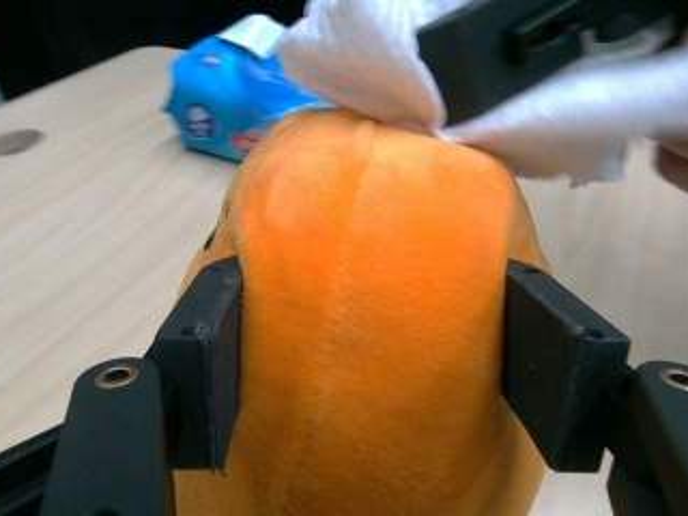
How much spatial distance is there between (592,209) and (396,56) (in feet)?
0.84

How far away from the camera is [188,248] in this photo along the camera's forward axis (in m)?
0.29

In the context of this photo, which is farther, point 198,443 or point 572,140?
point 572,140

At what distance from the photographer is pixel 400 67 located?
103mm

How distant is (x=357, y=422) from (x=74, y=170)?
36.2cm

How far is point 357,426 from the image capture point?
8.0 centimetres

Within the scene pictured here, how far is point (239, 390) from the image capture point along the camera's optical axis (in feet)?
0.27

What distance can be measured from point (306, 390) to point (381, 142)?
0.163 ft

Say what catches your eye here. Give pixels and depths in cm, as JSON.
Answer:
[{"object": "rounded orange plush toy", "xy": [370, 312], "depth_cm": 8.3}]

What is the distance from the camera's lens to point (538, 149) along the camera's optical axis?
111 mm

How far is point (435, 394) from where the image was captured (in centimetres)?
8.2

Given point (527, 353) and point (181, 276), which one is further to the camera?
point (181, 276)

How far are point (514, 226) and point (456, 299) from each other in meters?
0.02

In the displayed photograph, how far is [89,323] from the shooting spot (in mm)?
242

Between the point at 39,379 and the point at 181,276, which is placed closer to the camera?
the point at 39,379

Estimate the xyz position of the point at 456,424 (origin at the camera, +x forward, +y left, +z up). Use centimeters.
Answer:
(8.3, -2.0, -2.9)

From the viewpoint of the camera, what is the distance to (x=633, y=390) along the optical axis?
68mm

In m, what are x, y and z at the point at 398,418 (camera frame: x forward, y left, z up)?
(0.081, -0.009, -0.028)
